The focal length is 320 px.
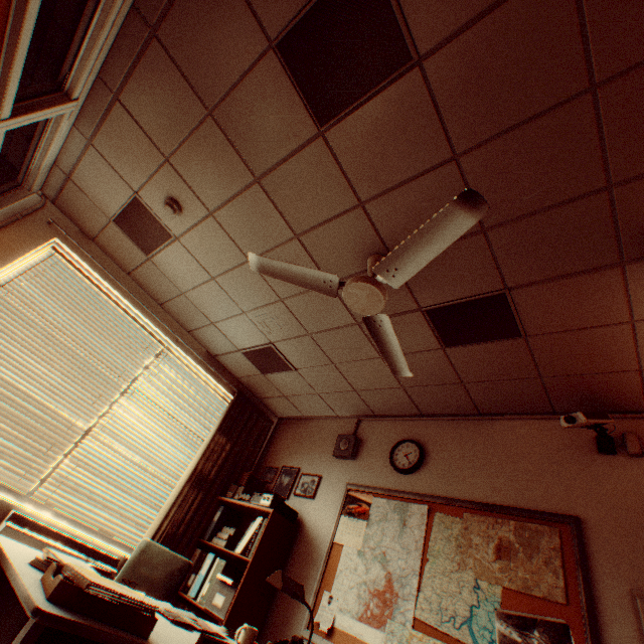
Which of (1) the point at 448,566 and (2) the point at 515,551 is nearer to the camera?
(2) the point at 515,551

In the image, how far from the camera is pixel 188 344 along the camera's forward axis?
4.62 meters

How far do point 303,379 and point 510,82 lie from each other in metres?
3.71

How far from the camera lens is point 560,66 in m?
1.56

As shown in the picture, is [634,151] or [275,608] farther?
[275,608]

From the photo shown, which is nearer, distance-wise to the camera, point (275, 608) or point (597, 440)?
point (597, 440)

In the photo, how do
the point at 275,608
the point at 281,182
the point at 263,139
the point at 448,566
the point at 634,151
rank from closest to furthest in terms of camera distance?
the point at 634,151 → the point at 263,139 → the point at 281,182 → the point at 448,566 → the point at 275,608

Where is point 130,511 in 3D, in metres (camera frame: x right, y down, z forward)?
(-2.32, 2.30, 3.90)

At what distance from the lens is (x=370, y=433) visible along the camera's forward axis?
433cm

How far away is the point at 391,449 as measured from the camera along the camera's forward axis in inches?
153

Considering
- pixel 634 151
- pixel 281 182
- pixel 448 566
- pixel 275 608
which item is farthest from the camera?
pixel 275 608

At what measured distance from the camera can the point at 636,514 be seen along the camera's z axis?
2.39 m

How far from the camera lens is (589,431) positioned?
2.95 metres

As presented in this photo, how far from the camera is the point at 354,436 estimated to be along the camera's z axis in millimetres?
4301

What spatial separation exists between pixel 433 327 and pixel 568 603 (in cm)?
217

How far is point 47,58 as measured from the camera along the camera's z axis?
2.51m

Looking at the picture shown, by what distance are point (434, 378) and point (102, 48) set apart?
3.93m

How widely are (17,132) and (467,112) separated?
414 centimetres

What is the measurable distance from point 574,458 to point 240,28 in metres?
4.13

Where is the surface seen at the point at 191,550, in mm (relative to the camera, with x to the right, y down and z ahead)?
(-1578, 2772, 3898)

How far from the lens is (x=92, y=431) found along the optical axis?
380 cm

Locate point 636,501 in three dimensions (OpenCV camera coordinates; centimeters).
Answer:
(239, 136, 244)

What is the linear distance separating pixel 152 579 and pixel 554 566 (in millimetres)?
3373
